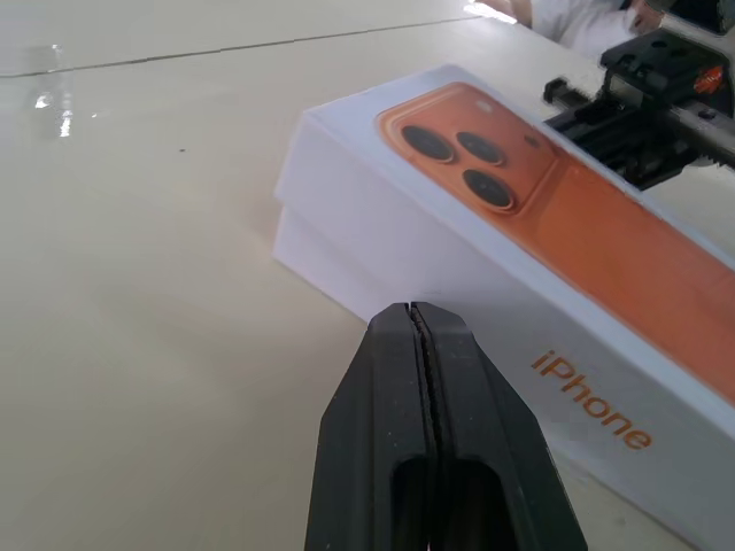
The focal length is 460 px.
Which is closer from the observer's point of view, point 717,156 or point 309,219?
point 309,219

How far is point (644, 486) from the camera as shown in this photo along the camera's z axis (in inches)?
4.42

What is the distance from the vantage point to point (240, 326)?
118 mm

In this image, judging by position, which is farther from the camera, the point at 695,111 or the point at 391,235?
the point at 695,111

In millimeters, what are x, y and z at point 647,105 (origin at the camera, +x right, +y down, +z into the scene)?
(116, -72, 187)

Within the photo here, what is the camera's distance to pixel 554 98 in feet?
0.776

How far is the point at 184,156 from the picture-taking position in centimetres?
16.5

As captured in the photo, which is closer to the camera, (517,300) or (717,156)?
(517,300)

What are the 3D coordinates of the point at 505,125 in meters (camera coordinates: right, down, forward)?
(0.046, -0.051, 0.150)

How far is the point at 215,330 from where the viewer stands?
0.375 ft

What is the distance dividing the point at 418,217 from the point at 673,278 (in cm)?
8.0

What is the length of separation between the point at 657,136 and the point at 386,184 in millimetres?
157

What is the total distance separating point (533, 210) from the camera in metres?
0.116

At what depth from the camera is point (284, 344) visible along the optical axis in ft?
0.385

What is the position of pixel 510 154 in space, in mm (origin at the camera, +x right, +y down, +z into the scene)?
(43, -37, 135)

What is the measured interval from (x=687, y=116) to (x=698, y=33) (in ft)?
0.111

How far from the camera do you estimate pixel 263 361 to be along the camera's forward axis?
11.2cm

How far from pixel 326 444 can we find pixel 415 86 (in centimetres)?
11.4

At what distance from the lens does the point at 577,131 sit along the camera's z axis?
193mm

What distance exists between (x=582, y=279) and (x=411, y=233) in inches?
1.59
